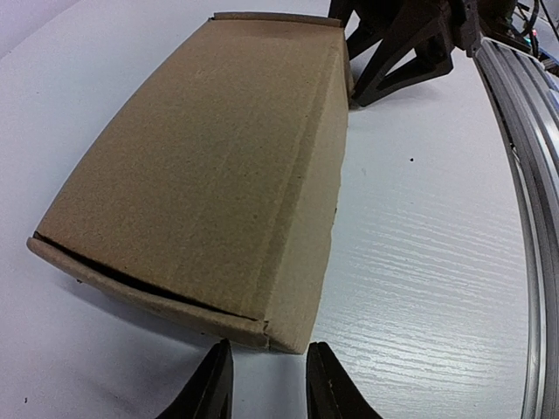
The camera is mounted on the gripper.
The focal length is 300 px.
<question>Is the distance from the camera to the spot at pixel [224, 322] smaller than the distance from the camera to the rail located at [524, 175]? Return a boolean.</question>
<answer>true</answer>
